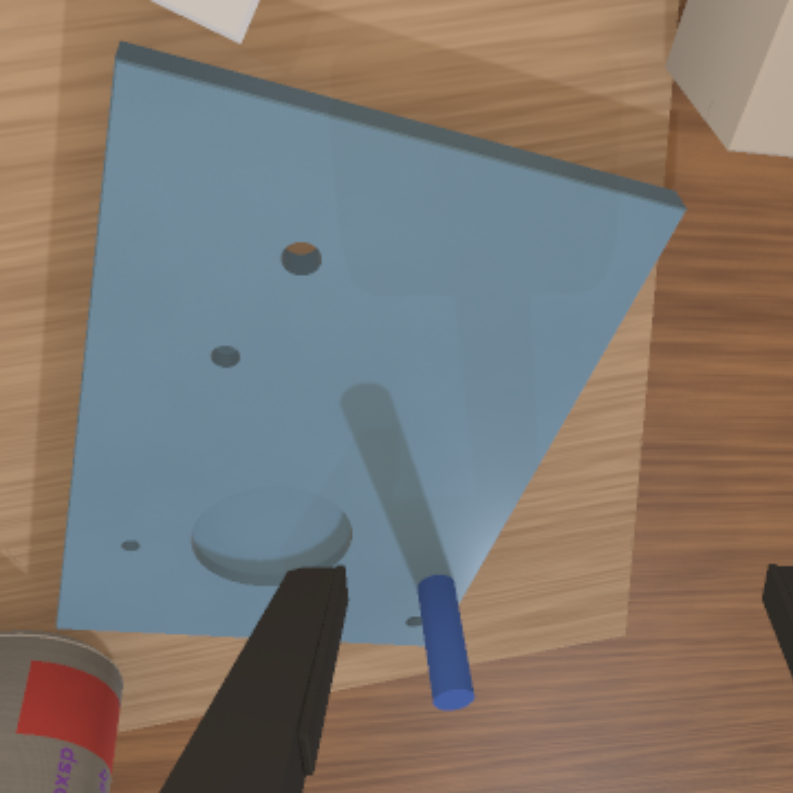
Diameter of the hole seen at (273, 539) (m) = 0.050
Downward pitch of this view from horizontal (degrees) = 46
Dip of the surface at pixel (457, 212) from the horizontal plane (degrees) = 0
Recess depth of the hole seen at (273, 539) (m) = 0.004
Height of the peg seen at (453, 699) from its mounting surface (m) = 0.043
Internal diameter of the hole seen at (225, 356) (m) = 0.007
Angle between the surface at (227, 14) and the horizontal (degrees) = 0
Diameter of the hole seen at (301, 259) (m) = 0.010
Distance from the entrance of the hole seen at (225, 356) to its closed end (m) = 0.005
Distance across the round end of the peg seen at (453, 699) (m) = 0.013
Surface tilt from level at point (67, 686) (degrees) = 90
